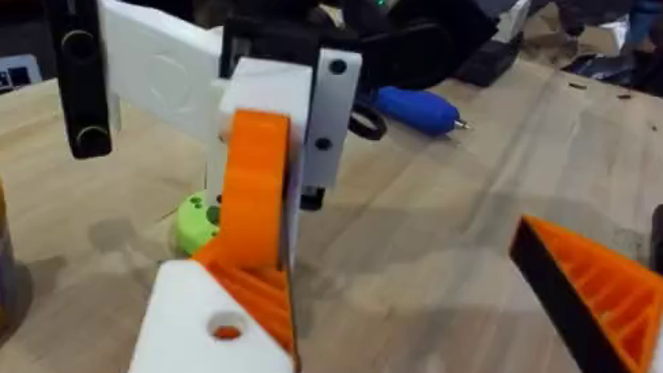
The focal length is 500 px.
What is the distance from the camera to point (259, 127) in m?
0.16

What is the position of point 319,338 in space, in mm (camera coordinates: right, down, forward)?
(-9, 109, 351)

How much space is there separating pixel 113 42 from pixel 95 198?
0.720 feet

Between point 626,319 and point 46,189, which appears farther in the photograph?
point 46,189

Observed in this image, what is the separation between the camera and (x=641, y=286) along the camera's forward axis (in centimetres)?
11.4

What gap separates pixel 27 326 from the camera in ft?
1.05

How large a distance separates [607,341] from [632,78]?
1.57m

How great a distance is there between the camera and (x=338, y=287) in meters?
0.40

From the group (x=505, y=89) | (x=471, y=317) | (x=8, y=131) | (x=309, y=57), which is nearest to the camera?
(x=309, y=57)

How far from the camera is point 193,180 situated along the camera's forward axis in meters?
0.49

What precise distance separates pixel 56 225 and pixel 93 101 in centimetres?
18.0

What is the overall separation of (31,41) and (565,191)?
3292 millimetres

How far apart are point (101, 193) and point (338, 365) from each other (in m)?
0.27

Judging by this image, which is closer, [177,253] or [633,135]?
[177,253]

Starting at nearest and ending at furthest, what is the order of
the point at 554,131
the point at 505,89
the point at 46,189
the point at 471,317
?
the point at 471,317 → the point at 46,189 → the point at 554,131 → the point at 505,89

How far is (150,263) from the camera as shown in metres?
0.38

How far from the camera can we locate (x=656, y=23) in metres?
1.60

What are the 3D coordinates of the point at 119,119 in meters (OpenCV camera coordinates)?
(-0.131, -0.042, 0.298)

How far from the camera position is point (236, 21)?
0.22 metres

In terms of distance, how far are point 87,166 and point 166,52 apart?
0.28 metres

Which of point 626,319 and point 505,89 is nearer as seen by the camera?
point 626,319

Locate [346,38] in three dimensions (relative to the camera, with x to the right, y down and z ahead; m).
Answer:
(0.006, -0.066, 0.225)

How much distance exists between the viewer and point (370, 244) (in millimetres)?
447
